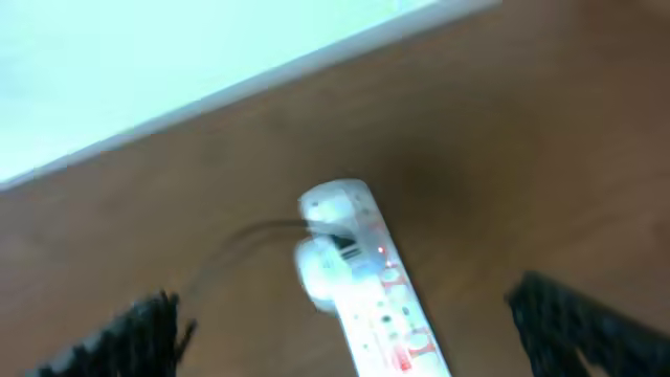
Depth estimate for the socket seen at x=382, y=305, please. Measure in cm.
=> It's roughly 27.8 cm from the lens.
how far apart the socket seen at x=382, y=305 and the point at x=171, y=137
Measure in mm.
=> Close to 344 mm.
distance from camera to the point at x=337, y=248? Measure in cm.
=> The camera is 26.9 cm from the point at x=337, y=248.
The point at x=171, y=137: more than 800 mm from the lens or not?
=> Nope.
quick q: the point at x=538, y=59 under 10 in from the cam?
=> Nope.
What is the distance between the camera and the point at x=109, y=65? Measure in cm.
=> The depth is 39.3 cm.
